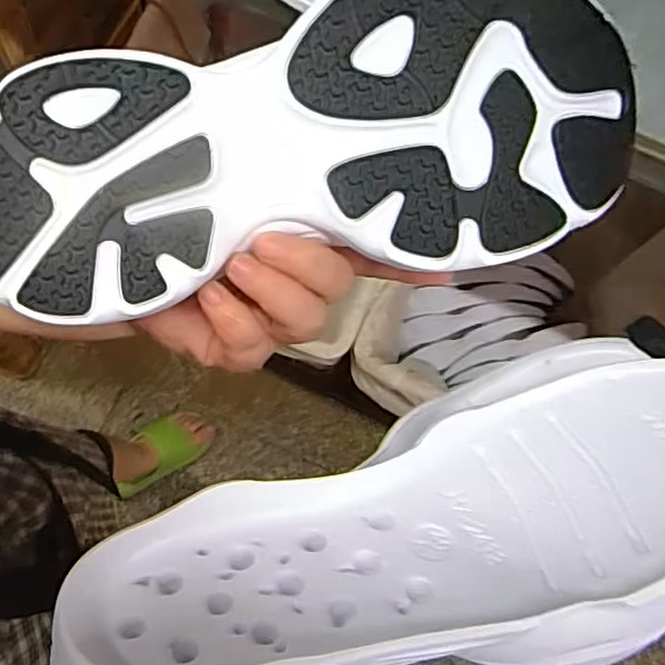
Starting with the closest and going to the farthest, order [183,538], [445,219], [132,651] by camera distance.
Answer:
[132,651] < [183,538] < [445,219]

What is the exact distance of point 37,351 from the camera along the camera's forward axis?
4.285 ft

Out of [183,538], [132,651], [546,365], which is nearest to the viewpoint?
[132,651]

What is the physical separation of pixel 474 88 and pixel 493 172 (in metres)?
0.03

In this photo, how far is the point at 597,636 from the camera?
215 millimetres

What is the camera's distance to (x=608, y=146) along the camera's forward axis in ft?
0.96

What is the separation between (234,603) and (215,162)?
0.539 ft

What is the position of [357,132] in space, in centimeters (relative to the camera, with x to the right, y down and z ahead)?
(0.7, -7.4, 25.7)

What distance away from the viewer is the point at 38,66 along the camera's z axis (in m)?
0.23

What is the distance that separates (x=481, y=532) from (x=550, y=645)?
0.164 ft

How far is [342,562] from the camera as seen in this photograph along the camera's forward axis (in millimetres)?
240

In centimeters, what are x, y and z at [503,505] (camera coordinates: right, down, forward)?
(6.8, 7.2, 26.5)

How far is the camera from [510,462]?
281 millimetres

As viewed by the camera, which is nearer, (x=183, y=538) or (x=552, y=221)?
(x=183, y=538)

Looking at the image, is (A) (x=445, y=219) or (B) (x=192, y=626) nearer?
(B) (x=192, y=626)

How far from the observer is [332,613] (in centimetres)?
22.2

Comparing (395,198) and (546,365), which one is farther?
(546,365)

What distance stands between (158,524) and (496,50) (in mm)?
220

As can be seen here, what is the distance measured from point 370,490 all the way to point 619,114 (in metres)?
0.19

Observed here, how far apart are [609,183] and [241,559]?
0.710 feet

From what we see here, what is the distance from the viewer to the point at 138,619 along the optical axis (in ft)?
0.72

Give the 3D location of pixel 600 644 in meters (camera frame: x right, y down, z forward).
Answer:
(0.088, 0.105, 0.217)

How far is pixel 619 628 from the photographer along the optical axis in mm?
217
